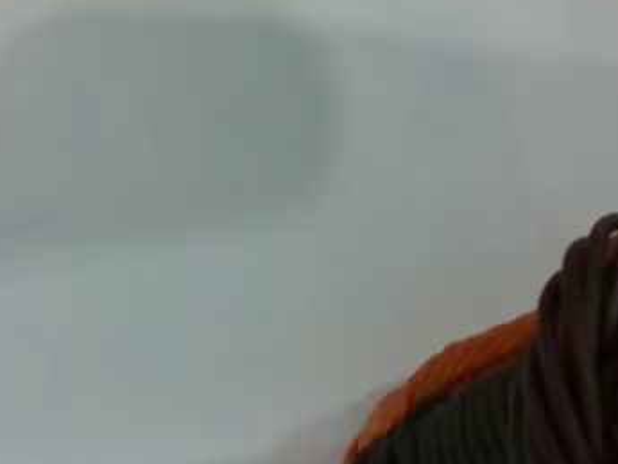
depth of the point at [303, 131]: 37.9 centimetres
the point at [541, 240] distance from lens: 42.0 centimetres
sensor-to-point at [375, 142] distance: 39.1 centimetres
foreground pick, the point at [599, 129] vs the point at [258, 171]: The point at [258, 171]
the point at [283, 131] z distance from camera: 37.6 centimetres
true distance the point at [303, 131] to the point at [283, 131]: 0.8 centimetres
